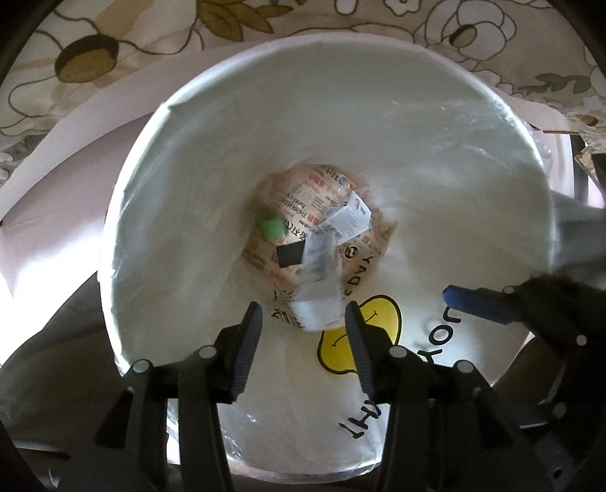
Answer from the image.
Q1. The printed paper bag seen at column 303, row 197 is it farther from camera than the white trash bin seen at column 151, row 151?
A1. yes

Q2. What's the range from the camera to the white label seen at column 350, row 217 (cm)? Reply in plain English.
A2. The camera is 30.0 cm from the white label seen at column 350, row 217.

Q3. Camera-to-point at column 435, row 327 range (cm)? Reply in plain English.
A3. Close to 19.4 cm.

